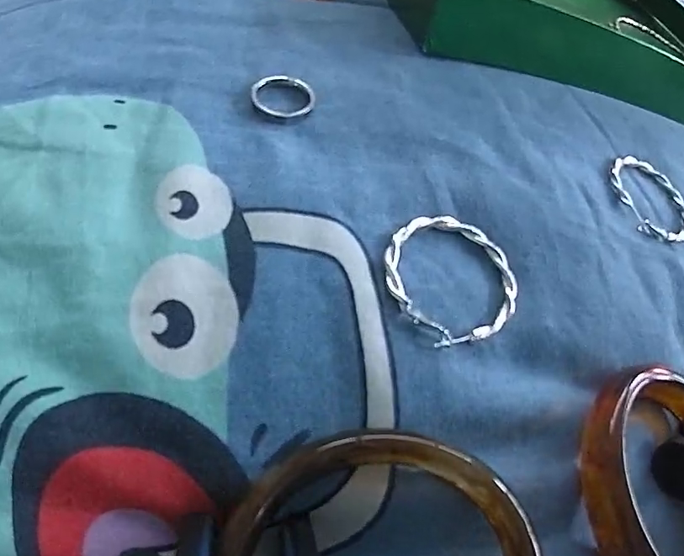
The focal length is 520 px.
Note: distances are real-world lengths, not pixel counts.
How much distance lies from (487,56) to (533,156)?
2.14 inches

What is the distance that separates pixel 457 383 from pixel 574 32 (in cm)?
16.4

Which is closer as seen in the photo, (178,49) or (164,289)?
(164,289)

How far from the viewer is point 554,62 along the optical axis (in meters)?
0.200

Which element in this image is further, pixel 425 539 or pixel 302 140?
pixel 302 140

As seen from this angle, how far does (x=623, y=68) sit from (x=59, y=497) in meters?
0.267

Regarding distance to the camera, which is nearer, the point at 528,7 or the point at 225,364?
the point at 225,364

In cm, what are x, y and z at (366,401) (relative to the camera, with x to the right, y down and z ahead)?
(0.6, 2.8, 11.6)

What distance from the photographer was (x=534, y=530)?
0.106 meters

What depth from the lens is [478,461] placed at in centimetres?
10.8

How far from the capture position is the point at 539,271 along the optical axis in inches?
5.77

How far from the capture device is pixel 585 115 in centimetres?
19.9

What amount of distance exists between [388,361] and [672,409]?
0.093 meters

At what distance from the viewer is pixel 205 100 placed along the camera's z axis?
0.160 metres

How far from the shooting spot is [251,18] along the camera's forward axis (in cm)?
19.3

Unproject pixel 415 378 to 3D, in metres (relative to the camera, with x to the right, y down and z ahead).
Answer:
(0.018, 0.023, 0.121)

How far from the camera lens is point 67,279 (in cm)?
11.8

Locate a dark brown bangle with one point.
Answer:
(501, 507)
